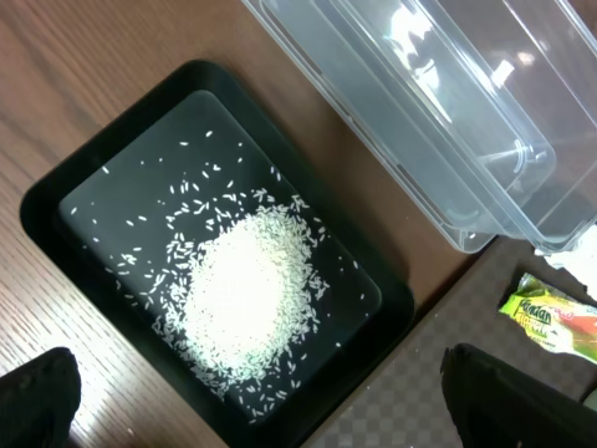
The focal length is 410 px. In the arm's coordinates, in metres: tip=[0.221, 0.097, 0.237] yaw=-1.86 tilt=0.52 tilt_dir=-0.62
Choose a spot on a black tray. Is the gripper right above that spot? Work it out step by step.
Black tray: at (107, 188)
Where the gripper would land: (203, 274)
Error right in the image ≈ -0.078 m
Error up in the image ≈ 0.070 m
Image right, in the arm's axes = (cos(yaw), sin(yaw)) = (cos(-1.86), sin(-1.86)) = (-0.285, -0.958)
Image up, in the arm's axes = (-sin(yaw), cos(yaw)) = (0.958, -0.285)
Move = error right × image right + error up × image up = -0.078 × (-0.285, -0.958) + 0.070 × (0.958, -0.285) = (0.089, 0.055) m
Goal = tip + move = (0.221, 0.097) + (0.089, 0.055) = (0.310, 0.152) m
Length of the move = √(0.089² + 0.055²) = 0.105 m
Lined up (within 0.02 m)? 0.105 ≥ 0.02, so no
